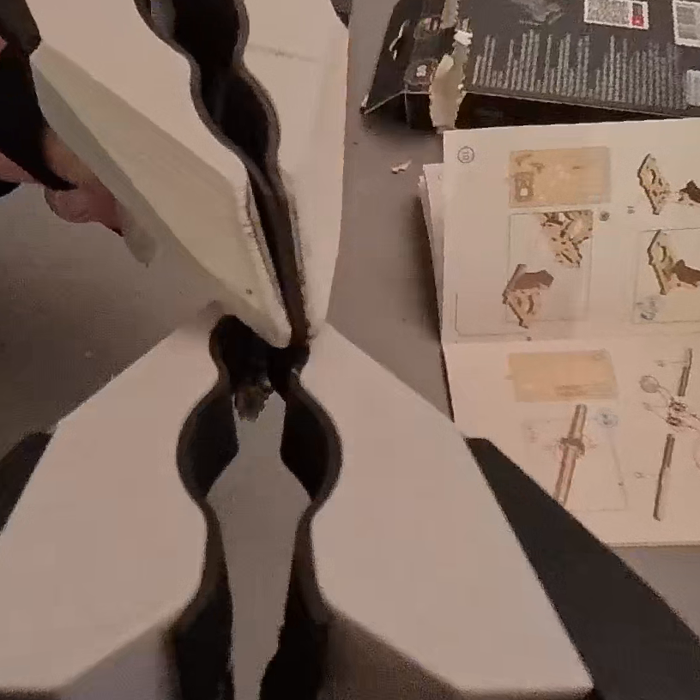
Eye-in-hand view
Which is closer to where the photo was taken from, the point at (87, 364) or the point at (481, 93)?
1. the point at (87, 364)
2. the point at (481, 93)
1
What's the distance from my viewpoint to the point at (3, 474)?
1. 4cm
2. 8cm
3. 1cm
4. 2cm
2
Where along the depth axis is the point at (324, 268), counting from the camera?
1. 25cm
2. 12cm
2
